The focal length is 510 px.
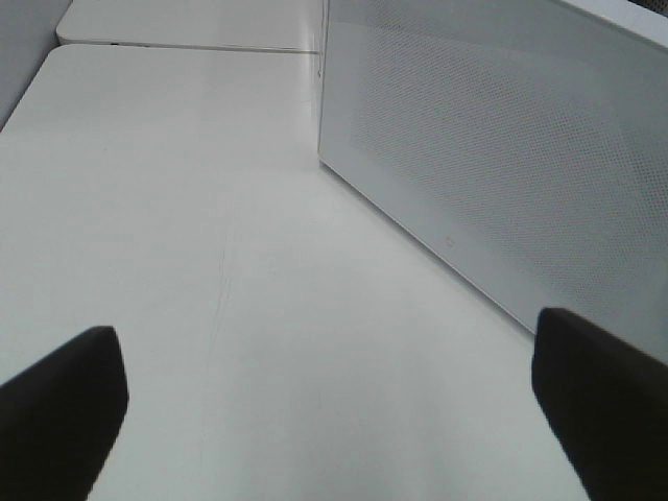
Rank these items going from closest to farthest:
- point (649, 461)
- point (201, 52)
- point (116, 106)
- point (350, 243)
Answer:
point (649, 461)
point (350, 243)
point (116, 106)
point (201, 52)

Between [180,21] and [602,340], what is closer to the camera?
[602,340]

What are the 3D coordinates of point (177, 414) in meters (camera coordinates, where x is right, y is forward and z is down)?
(-0.110, 0.370, 0.133)

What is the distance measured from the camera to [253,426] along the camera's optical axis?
1.204ft

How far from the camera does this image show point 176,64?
0.691m

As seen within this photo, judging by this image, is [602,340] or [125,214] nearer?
[602,340]

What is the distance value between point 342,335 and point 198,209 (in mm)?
197

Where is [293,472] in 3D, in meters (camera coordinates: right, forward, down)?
(-0.026, 0.347, 0.164)

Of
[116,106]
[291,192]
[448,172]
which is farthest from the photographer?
[116,106]

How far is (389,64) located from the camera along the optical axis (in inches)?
16.05

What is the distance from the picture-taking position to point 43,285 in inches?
17.26

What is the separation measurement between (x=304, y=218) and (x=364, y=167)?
7.8 cm

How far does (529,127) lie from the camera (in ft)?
1.105

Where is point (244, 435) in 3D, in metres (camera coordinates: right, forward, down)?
(-0.061, 0.362, 0.145)

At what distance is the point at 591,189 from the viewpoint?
0.323 meters

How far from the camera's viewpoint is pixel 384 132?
0.451m

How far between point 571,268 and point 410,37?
201 mm

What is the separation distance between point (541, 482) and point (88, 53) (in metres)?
0.708

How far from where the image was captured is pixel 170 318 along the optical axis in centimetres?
42.3

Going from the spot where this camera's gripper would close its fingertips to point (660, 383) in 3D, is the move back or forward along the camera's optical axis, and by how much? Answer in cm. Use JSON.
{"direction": "back", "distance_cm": 3.6}

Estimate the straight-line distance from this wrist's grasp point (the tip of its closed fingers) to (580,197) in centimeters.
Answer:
26.9

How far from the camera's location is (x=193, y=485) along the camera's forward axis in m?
0.339

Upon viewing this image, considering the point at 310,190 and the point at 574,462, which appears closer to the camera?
the point at 574,462

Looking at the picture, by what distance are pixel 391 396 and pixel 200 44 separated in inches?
22.08

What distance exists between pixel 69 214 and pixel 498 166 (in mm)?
392

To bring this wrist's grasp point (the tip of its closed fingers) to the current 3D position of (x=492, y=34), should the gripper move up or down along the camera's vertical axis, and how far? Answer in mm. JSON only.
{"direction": "up", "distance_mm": 153}

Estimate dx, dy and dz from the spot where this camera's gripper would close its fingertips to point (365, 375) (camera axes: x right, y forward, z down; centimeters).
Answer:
(2.6, 27.7, 8.2)
